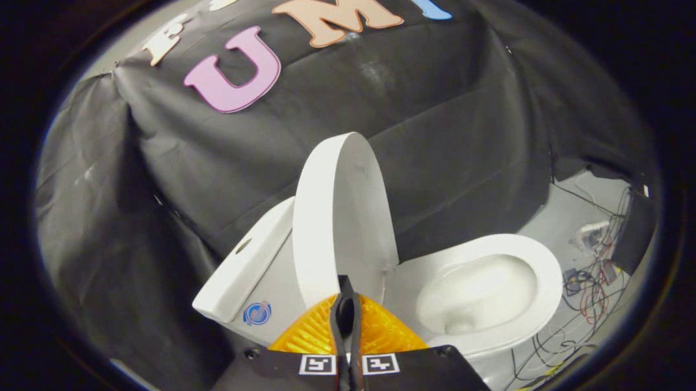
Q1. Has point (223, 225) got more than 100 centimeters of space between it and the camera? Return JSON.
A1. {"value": false}

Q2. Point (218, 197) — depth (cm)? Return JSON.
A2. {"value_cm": 59.0}

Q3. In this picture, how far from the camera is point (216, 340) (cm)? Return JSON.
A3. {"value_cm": 33.7}

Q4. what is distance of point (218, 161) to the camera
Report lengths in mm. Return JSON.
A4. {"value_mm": 569}

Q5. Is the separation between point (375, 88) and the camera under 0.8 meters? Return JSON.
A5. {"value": true}

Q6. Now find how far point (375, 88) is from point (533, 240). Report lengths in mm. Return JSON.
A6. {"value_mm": 603}

